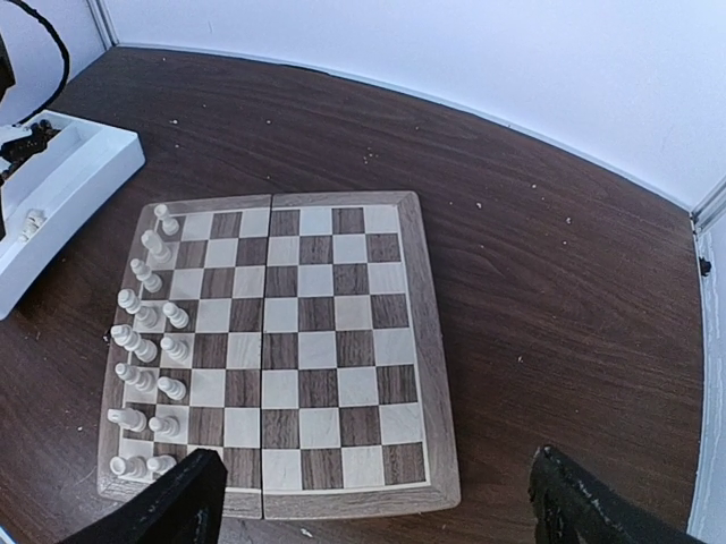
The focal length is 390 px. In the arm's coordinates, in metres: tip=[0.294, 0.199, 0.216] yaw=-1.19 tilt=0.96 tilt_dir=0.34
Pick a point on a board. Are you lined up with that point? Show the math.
Board: pixel (313, 368)
Where the gripper would land if lowered straight down: (362, 477)
Error right in the image ≈ -0.036 m
Error up in the image ≈ 0.082 m
Image right, in the arm's axes = (cos(yaw), sin(yaw)) = (cos(-1.19), sin(-1.19)) = (0.372, -0.928)
Image up, in the arm's axes = (-sin(yaw), cos(yaw)) = (0.928, 0.372)
Move = error right × image right + error up × image up = -0.036 × (0.372, -0.928) + 0.082 × (0.928, 0.372) = (0.063, 0.064) m
Target = tip + move = (0.294, 0.199) + (0.063, 0.064) = (0.357, 0.263) m
Distance to move = √(0.063² + 0.064²) = 0.090 m
Lined up (within 0.02 m)? 0.090 ≥ 0.02, so no
